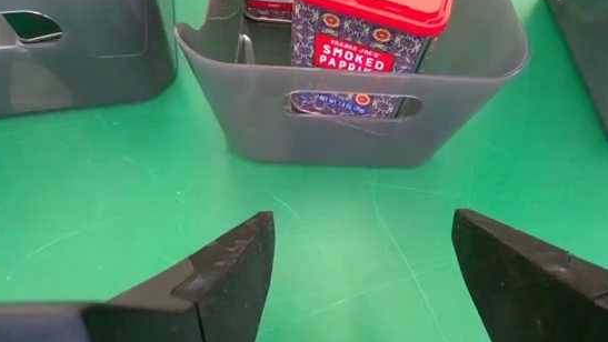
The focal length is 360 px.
Prompt: Move the end effector until it points at the tin labelled smoked paprika at (372, 42) — how far in each direction, sideways and vertical, in millimetres? Count left and up as positive.
Response: -10, 52

Prompt: The tin labelled smoked paprika at (372, 42) is how far from the camera, in millimetres?
Response: 163

